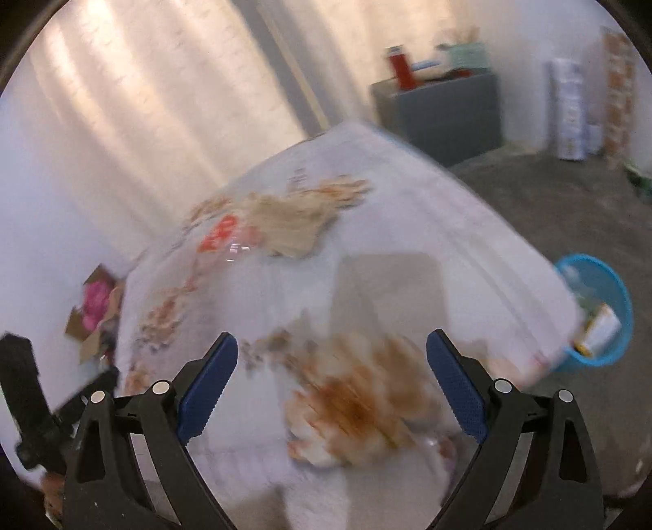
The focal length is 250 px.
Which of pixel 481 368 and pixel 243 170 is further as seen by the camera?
pixel 243 170

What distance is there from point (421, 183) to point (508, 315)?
0.618ft

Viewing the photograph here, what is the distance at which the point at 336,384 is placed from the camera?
17.3 centimetres

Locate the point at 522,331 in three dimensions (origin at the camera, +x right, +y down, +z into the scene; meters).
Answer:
(0.131, 0.044, 0.134)

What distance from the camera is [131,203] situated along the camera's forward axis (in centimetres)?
94.4

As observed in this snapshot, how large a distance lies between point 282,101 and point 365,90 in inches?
14.48

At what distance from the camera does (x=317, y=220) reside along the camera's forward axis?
307mm

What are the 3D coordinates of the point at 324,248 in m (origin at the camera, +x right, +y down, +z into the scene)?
(-0.009, -0.021, 0.270)

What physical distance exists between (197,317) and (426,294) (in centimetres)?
27.6

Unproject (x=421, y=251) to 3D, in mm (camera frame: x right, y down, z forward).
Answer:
(79, -15, 218)

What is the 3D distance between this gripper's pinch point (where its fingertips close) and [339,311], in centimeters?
8.5

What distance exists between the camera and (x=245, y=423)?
179 millimetres

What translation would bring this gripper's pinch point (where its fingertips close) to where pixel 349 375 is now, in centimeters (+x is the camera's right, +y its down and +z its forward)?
(1.1, 4.3, 4.5)

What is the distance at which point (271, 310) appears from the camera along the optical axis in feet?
0.812

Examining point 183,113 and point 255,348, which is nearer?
point 255,348

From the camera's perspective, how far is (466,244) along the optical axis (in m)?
0.202

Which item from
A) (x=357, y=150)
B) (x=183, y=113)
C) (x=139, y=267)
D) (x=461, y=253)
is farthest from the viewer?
(x=183, y=113)

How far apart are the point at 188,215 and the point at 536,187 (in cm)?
118.2

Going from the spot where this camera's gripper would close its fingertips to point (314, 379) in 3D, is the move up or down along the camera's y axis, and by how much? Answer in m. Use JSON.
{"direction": "down", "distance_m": 0.051}

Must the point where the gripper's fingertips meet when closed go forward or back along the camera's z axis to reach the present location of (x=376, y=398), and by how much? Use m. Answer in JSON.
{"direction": "forward", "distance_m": 0.026}

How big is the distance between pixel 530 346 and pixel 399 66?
37.74 inches

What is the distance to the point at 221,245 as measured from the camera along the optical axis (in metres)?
0.325

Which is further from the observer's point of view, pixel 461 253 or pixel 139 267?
pixel 139 267

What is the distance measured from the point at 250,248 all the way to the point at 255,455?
9.99 inches

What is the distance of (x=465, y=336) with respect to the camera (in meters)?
0.156

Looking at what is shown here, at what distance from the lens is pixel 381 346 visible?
179mm

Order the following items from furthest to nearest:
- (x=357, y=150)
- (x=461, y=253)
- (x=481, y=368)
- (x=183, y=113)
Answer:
(x=183, y=113) → (x=357, y=150) → (x=461, y=253) → (x=481, y=368)
